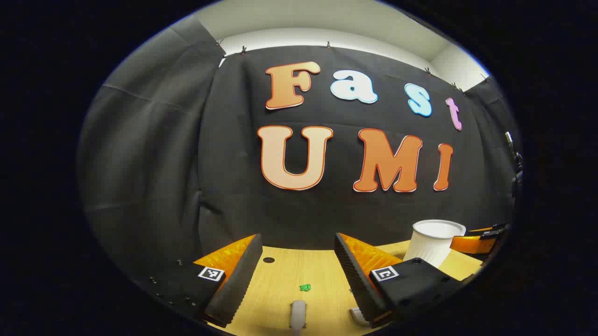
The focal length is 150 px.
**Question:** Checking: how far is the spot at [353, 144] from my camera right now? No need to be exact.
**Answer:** From the viewpoint of this photo, the spot at [353, 144] is 25 in away.

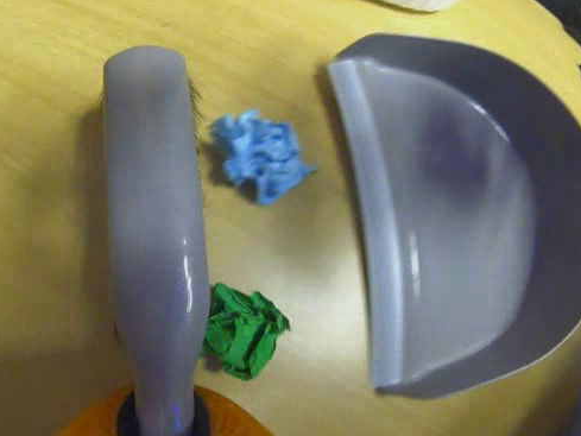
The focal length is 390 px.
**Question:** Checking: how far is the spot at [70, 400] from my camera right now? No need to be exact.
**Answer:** From the viewpoint of this photo, the spot at [70, 400] is 5 in away.

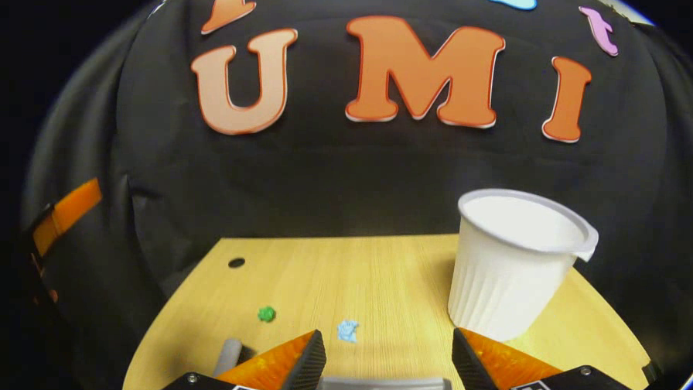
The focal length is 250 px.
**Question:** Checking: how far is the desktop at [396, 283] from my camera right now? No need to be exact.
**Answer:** From the viewpoint of this photo, the desktop at [396, 283] is 21 in away.

